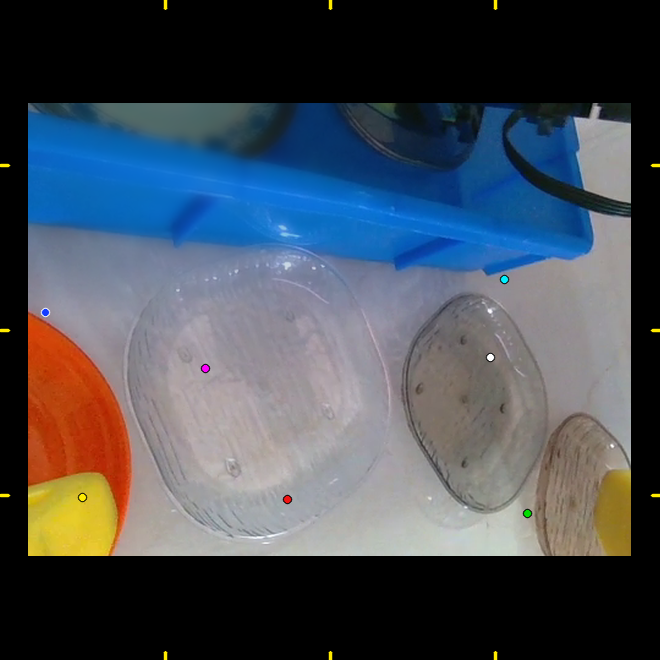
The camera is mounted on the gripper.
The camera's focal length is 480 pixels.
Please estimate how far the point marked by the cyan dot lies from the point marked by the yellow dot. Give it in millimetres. As the crow flies, the point marked by the cyan dot to the point marked by the yellow dot is 389 millimetres.
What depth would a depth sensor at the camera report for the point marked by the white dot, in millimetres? From the viewpoint of this photo, the point marked by the white dot is 382 millimetres away.
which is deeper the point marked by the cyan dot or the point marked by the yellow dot Of the point marked by the cyan dot and the point marked by the yellow dot, the one with the larger depth is the point marked by the cyan dot.
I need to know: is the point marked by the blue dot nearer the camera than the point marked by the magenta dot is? yes
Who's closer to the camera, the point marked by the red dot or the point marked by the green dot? Of the point marked by the red dot and the point marked by the green dot, the shallower in depth is the point marked by the red dot.
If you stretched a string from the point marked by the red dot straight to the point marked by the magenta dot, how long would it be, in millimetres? Taking depth into account, the point marked by the red dot and the point marked by the magenta dot are 84 millimetres apart.
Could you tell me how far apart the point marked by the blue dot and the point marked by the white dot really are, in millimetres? The distance of the point marked by the blue dot from the point marked by the white dot is about 306 millimetres.
